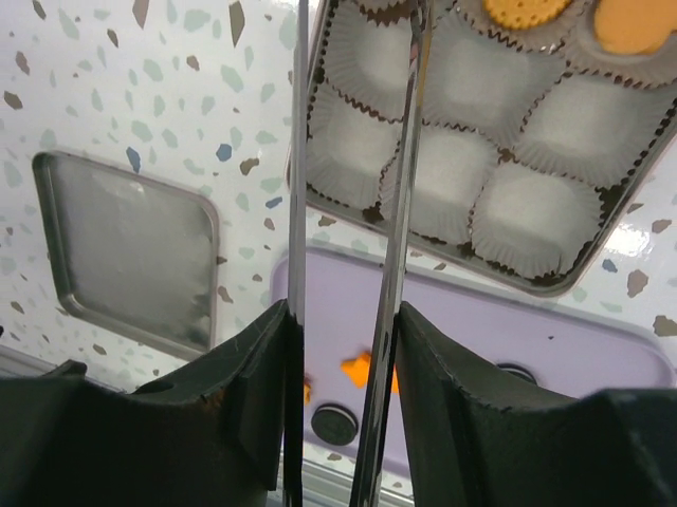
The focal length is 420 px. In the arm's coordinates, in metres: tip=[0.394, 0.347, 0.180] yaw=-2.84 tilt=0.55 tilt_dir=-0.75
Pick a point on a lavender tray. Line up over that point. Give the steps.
Lavender tray: pixel (574, 356)
Going straight down, the gripper lands at: (410, 201)
Gap right in the picture: about 0.129 m
Gap up in the picture: about -0.113 m
Picture right, in the arm's axes = (cos(yaw), sin(yaw)) = (cos(-2.84), sin(-2.84)) = (-0.955, -0.297)
Picture up, in the arm's axes = (-sin(yaw), cos(yaw)) = (0.297, -0.955)
Move = gap right * picture right + gap up * picture up = 0.129 * (-0.955, -0.297) + (-0.113) * (0.297, -0.955) = (-0.157, 0.070) m
Goal = tip + move = (0.394, 0.347) + (-0.157, 0.070) = (0.237, 0.417) m
Length of the move = sqrt((-0.157)^2 + 0.070^2) = 0.172 m
Lined up already (within 0.02 m)? 0.172 >= 0.02, so no
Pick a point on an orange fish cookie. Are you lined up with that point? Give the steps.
Orange fish cookie: pixel (630, 26)
Going straight down, the gripper lands at: (410, 201)
Gap right in the picture: about 0.106 m
Gap up in the picture: about 0.101 m
Picture right, in the arm's axes = (cos(yaw), sin(yaw)) = (cos(-2.84), sin(-2.84)) = (-0.955, -0.297)
Picture up, in the arm's axes = (-sin(yaw), cos(yaw)) = (0.297, -0.955)
Move = gap right * picture right + gap up * picture up = 0.106 * (-0.955, -0.297) + 0.101 * (0.297, -0.955) = (-0.071, -0.128) m
Goal = tip + move = (0.394, 0.347) + (-0.071, -0.128) = (0.323, 0.219) m
Length of the move = sqrt((-0.071)^2 + (-0.128)^2) = 0.146 m
Lined up (within 0.02 m)? 0.146 >= 0.02, so no
